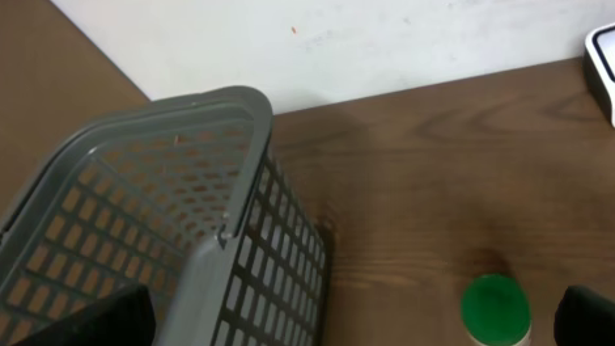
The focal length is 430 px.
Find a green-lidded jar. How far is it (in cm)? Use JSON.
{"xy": [495, 303], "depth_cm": 41.5}
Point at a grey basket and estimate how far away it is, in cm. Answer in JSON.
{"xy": [157, 205], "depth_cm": 57.8}
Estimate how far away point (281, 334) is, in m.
0.42
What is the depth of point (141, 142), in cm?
49.7
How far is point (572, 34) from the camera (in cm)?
62.9
